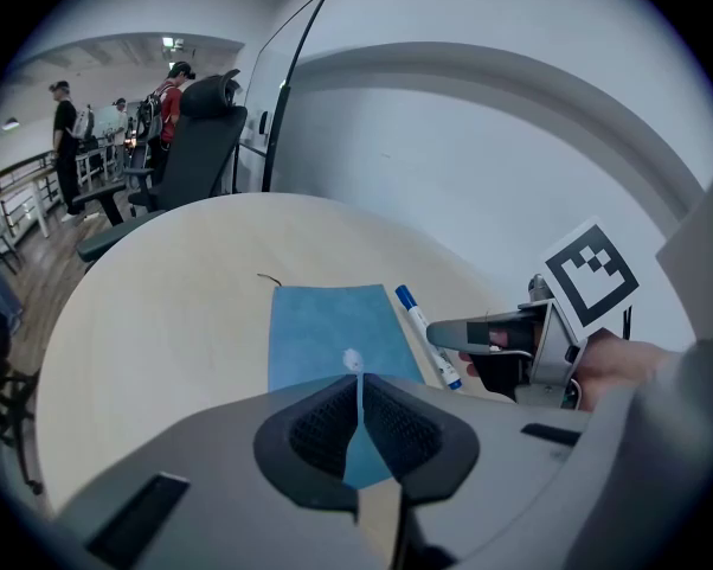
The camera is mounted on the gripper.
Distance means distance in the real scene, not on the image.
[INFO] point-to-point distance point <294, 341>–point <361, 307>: 102 mm
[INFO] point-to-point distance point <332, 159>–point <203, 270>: 1180 mm
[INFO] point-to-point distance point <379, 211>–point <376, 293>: 772 mm
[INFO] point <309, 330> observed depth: 191 mm
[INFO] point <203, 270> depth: 210 mm
